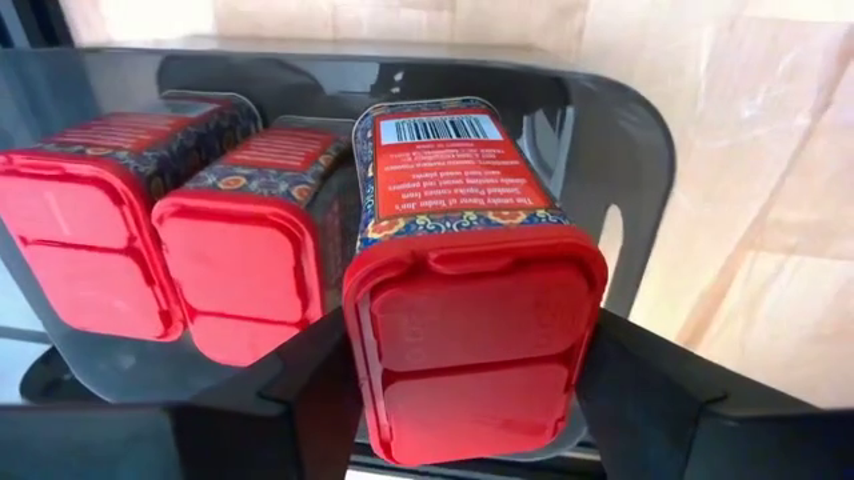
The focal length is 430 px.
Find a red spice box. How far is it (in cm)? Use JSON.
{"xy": [475, 279], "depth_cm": 7.1}
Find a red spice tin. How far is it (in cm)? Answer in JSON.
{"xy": [244, 224], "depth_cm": 10.9}
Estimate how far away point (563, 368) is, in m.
0.09
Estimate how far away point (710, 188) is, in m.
0.18
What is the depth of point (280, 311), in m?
0.12
